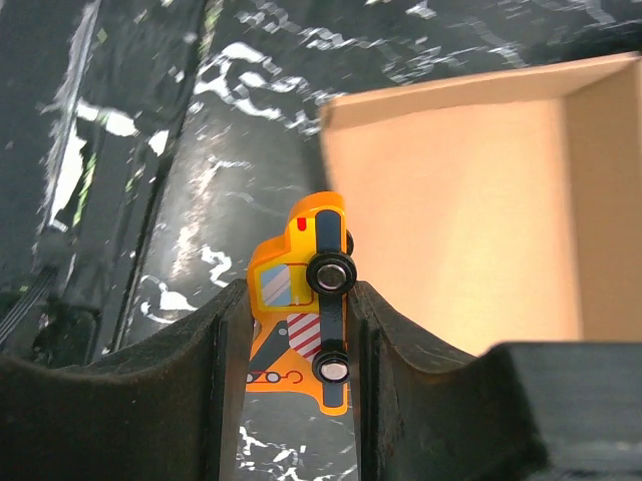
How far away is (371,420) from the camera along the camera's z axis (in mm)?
88

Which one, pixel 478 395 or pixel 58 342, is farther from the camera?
pixel 58 342

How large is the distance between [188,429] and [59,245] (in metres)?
0.266

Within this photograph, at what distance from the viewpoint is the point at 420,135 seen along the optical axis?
0.280 metres

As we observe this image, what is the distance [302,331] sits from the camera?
0.454 ft

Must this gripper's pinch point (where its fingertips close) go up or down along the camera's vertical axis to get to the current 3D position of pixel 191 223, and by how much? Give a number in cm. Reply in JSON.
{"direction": "up", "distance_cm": 3.1}

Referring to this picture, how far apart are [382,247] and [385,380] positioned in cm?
21.7

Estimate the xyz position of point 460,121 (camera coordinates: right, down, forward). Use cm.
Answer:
(9.9, -8.8, 28.1)

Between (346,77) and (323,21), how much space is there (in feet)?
0.132

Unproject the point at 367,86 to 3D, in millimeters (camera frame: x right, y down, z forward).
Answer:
(32, -110, 275)

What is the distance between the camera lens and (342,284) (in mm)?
131

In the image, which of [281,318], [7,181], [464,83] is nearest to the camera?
[281,318]

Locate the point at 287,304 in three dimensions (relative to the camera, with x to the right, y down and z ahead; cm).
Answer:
(-1.2, 2.1, 13.6)

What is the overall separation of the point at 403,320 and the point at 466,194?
212mm

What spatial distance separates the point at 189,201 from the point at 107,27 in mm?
125

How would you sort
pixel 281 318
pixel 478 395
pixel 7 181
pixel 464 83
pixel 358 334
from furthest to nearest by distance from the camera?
pixel 7 181 → pixel 464 83 → pixel 281 318 → pixel 358 334 → pixel 478 395

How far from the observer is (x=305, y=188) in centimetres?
27.9

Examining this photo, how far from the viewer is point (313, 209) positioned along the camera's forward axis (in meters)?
0.126

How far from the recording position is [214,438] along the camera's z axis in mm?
77

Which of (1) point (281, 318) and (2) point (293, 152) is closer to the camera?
(1) point (281, 318)

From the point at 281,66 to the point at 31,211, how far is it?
0.642 ft

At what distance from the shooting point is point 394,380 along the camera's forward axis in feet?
0.214

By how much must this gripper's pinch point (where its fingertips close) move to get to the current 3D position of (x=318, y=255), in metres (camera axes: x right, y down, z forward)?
(0.007, -0.013, -0.021)

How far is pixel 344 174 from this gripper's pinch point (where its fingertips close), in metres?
0.147

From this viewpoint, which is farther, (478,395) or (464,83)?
(464,83)

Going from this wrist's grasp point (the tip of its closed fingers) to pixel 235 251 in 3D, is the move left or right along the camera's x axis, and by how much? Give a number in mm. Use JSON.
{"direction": "left", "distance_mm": 53}

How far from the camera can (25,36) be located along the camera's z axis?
252 millimetres
